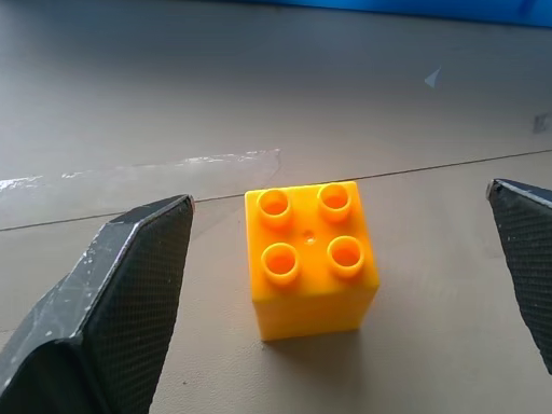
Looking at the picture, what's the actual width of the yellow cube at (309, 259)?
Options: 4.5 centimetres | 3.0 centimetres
3.0 centimetres
